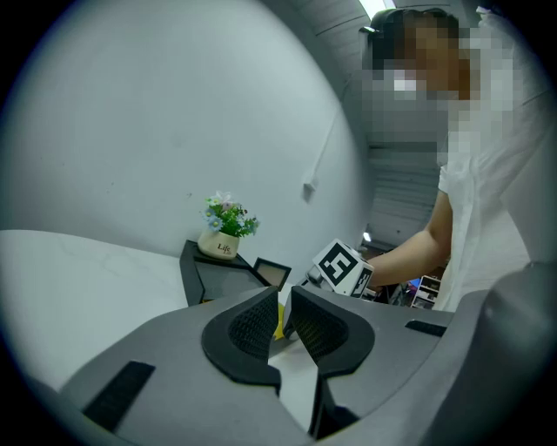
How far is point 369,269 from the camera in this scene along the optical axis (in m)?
0.178

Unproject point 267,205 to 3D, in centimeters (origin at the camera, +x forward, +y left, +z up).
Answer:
(60.7, 5.5, 8.0)

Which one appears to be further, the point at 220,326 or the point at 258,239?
the point at 258,239

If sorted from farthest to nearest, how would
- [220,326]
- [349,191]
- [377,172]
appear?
[377,172] > [349,191] > [220,326]

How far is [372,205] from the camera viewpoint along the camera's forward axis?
2.252m

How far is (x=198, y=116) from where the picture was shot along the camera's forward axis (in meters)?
0.325

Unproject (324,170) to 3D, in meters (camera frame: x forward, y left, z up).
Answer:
(0.858, -0.312, 0.363)

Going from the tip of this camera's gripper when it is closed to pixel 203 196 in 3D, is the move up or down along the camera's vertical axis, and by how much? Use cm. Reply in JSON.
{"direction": "up", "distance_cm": 14.2}

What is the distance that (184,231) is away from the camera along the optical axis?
388mm

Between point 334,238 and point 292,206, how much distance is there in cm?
73.9

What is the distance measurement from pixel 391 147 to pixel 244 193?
6.743 ft

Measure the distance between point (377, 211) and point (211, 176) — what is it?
369.3 centimetres

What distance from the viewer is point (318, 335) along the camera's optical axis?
69 millimetres

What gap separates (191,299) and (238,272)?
6.60 inches

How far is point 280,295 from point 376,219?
3898mm

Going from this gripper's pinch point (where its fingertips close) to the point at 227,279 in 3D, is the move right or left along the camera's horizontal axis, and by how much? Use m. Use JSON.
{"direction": "left", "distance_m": 0.139}

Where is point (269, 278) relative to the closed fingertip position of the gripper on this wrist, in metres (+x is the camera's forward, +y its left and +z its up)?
(0.377, 0.047, -0.164)

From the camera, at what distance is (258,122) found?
470mm

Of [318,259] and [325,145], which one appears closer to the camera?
[318,259]

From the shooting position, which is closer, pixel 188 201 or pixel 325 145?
pixel 188 201

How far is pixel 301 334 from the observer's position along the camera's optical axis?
0.087 m

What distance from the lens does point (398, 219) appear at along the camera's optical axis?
2.706 m

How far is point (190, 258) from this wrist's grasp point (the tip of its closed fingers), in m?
0.291

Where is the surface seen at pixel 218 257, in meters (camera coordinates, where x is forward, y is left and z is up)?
(0.356, 0.179, -0.102)

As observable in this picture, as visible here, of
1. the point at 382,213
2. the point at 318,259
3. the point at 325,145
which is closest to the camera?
the point at 318,259

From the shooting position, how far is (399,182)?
1795 mm

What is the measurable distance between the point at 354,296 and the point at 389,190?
114.03 inches
